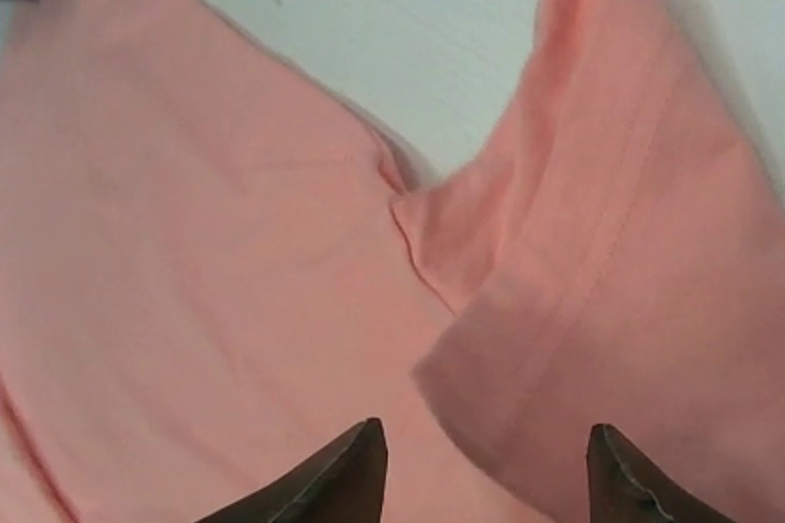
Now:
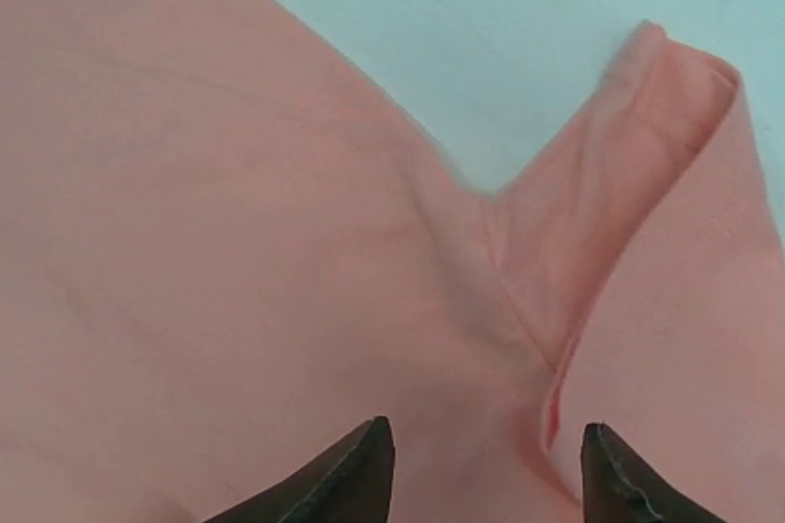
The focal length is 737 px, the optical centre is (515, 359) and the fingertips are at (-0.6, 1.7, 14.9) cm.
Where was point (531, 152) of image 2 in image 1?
[487, 132]
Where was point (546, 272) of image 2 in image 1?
[488, 254]
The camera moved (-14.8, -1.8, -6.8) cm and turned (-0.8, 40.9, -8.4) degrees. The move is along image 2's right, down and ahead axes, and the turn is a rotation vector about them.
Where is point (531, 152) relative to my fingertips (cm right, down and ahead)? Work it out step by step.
Same point in image 1: (487, 132)
Lens distortion: small
With the camera's turn undone = (487, 132) rotated by (0.8, -40.9, 8.4) degrees = (-117, -11)
Parallax in x = -117 - 531 = -648 px
Pixels from centre = -117 - 515 = -632 px
Depth = (focal length * move right - pixels from centre * move ahead) / parallax = (737 * (-14.8) - (-632) * (-6.8)) / (-648) = (-10907.6 - 4297.6) / (-648) = -15205.2 / (-648) = 23.5 cm
Right of the camera = (x - centre x) * depth / focal length = (531 - 515) * 23.5 / 737 = 0.5 cm
Down from the camera = (y - centre y) * depth / focal length = (152 - 359) * 23.5 / 737 = -6.6 cm
From the fingertips = (right, down, depth) - fingertips = (0.5, -6.6, 23.5) - (-0.6, 1.7, 14.9) = (1.1, -8.3, 8.6) cm
Would the fingertips close on that exact spot? no
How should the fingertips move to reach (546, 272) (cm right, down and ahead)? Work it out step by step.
Same point in image 1: (488, 254)
Lens distortion: small
With the camera's turn undone = (488, 254) rotated by (0.8, -40.9, 8.4) degrees = (-143, 151)
Parallax in x = -143 - 546 = -689 px
Pixels from centre = -143 - 515 = -658 px
Depth = (focal length * move right - pixels from centre * move ahead) / parallax = (737 * (-14.8) - (-658) * (-6.8)) / (-689) = (-10907.6 - 4474.4) / (-689) = -15382 / (-689) = 22.3 cm
Right of the camera = (x - centre x) * depth / focal length = (546 - 515) * 22.3 / 737 = 0.9 cm
Down from the camera = (y - centre y) * depth / focal length = (272 - 359) * 22.3 / 737 = -2.6 cm
From the fingertips = (right, down, depth) - fingertips = (0.9, -2.6, 22.3) - (-0.6, 1.7, 14.9) = (1.5, -4.3, 7.4) cm
Would the fingertips close on that exact spot? no
